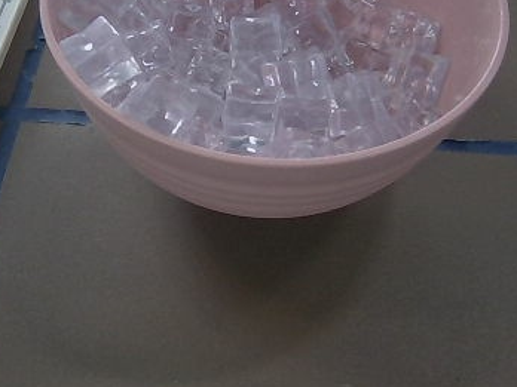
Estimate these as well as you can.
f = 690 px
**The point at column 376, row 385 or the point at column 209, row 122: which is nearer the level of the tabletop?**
the point at column 376, row 385

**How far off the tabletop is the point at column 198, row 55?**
approx. 61 mm

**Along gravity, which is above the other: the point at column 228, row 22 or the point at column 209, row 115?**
the point at column 209, row 115

